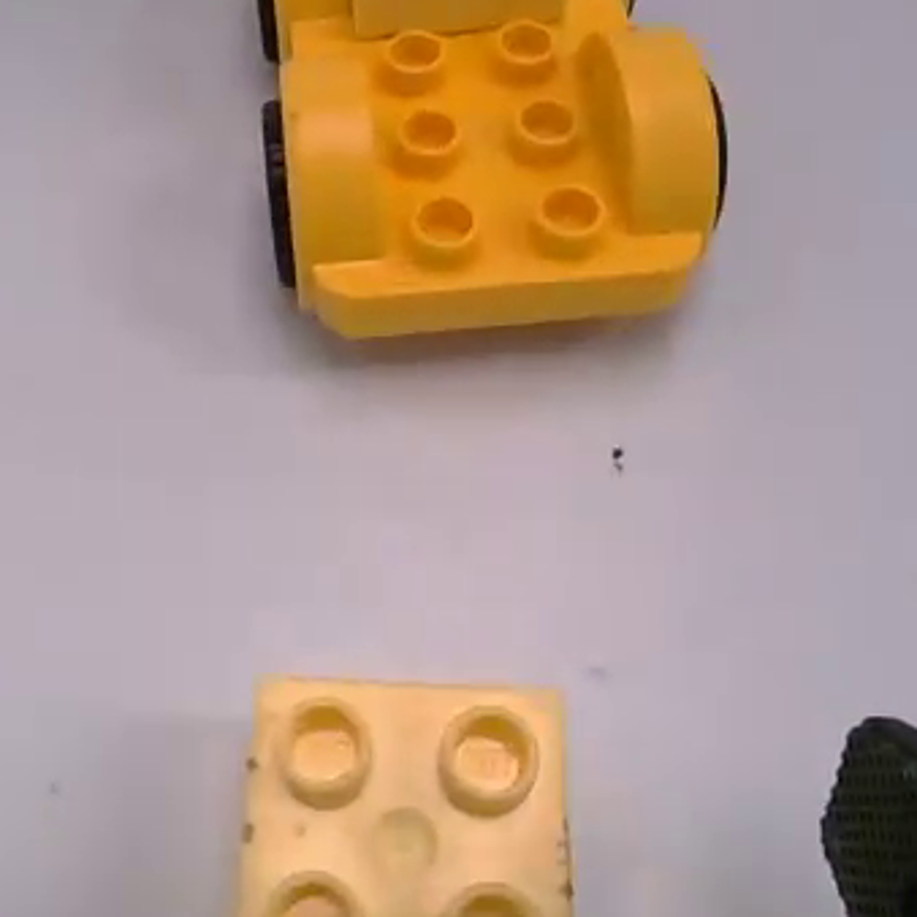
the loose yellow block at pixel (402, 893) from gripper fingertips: 1.4 centimeters
